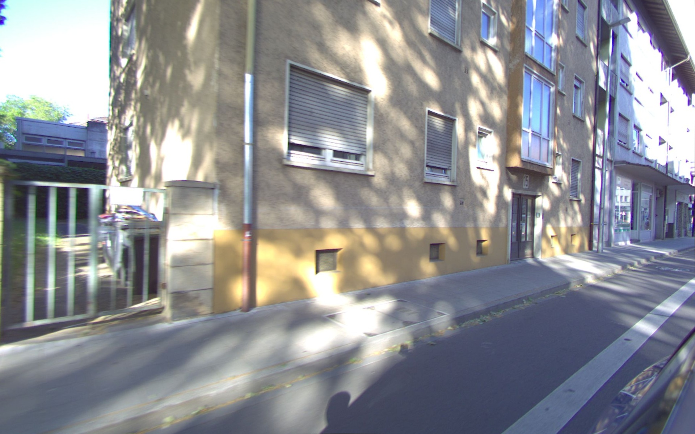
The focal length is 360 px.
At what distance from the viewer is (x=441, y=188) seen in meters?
7.84

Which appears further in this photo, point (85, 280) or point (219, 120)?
point (85, 280)

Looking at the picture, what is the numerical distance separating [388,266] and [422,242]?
43.1 inches

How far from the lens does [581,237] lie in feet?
45.2

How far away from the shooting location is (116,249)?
4062 millimetres

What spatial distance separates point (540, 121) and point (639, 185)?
49.5 ft

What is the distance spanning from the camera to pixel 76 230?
3.78 meters

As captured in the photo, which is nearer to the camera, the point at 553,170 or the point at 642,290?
the point at 642,290

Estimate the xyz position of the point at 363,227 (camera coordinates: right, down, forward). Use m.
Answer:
(0.38, 0.25, 6.34)

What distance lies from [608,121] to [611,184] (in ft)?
13.2

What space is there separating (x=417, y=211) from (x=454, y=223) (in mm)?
1351

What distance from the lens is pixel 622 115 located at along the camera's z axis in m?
17.7

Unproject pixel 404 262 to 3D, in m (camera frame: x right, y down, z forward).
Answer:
(1.21, 0.94, 7.07)

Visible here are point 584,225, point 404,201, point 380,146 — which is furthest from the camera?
point 584,225

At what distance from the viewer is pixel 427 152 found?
7.50 metres

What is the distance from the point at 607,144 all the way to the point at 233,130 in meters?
14.7

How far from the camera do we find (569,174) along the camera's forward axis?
12.8 metres

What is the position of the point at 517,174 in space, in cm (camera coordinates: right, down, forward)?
(496, -105, 1018)

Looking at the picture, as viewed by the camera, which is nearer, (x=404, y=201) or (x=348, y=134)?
(x=348, y=134)

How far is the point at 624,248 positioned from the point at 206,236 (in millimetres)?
17042

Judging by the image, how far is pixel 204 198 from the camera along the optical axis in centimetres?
453

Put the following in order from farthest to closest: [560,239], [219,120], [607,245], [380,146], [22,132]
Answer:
[22,132] > [607,245] > [560,239] > [380,146] > [219,120]

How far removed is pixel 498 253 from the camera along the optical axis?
960cm
